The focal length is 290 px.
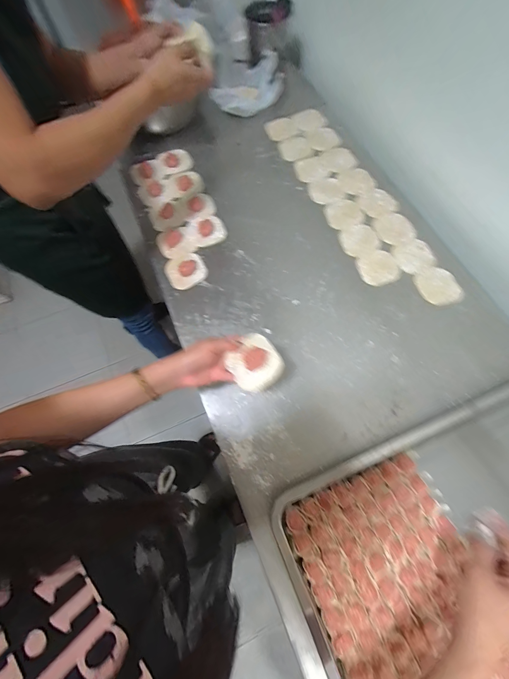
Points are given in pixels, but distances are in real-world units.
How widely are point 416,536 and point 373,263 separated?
0.490m

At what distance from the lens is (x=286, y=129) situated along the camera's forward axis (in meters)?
0.748

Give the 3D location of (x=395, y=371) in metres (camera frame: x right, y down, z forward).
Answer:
(0.258, 0.059, 0.533)

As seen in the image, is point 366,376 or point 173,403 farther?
point 173,403

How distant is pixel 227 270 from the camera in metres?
0.632

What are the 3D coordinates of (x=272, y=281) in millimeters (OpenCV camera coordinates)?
(39, -124, 619)

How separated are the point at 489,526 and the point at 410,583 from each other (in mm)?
150

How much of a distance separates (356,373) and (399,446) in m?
0.141

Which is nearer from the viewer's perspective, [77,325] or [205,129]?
[205,129]

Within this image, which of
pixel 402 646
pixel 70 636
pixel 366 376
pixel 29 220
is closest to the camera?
pixel 70 636

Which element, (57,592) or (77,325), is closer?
(57,592)

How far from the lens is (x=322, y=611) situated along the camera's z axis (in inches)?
15.48

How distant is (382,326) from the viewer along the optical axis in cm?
56.8

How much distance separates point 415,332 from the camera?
55.4cm

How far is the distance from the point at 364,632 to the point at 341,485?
172 millimetres

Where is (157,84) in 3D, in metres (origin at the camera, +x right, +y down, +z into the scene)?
(-0.145, -0.380, 0.434)

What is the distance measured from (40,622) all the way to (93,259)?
0.746 meters

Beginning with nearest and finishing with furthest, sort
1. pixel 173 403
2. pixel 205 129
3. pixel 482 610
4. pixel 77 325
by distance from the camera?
pixel 482 610 < pixel 205 129 < pixel 173 403 < pixel 77 325

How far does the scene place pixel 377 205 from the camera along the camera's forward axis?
67.9cm

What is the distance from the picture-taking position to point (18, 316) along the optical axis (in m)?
1.548

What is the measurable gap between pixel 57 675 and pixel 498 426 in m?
0.622

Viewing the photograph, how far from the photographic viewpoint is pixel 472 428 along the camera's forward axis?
49.5cm

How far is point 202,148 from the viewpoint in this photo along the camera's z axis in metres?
0.771
